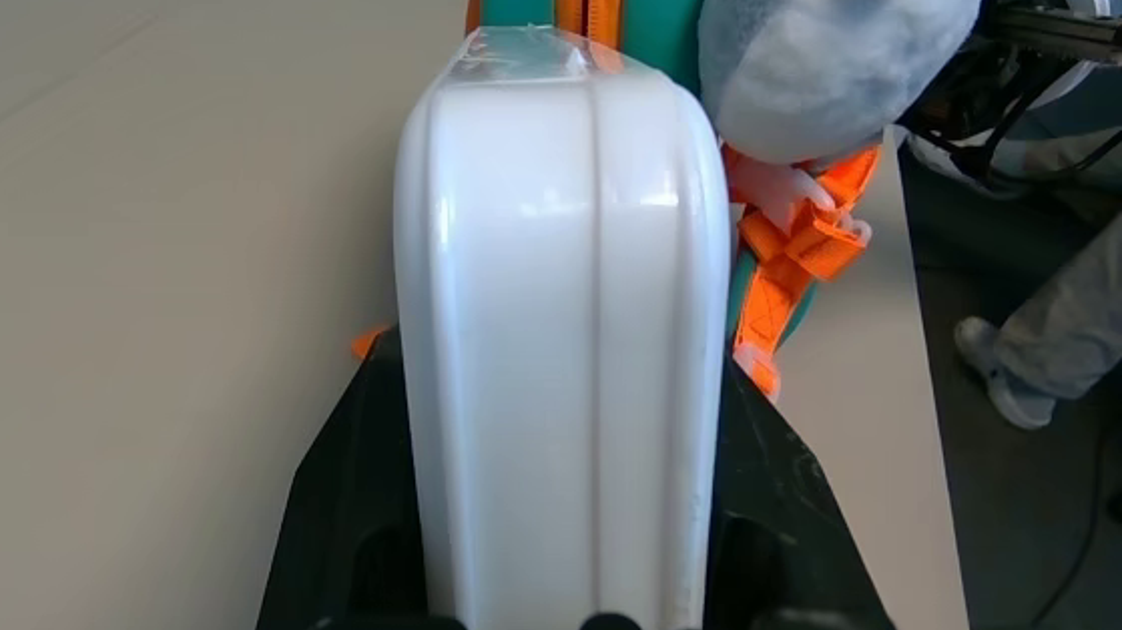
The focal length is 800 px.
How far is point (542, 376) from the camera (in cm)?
6.9
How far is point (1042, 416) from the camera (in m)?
1.53
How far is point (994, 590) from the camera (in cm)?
128.2
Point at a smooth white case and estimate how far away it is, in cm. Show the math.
Location: (563, 203)
Opposite edges: (404, 341), (723, 341)
Span in the image = 723 − 404 = 319 px
True span ≈ 2.8 cm
Depth = focal length × true span / span in the image = 800 × 2.8 / 319 = 7.0 cm
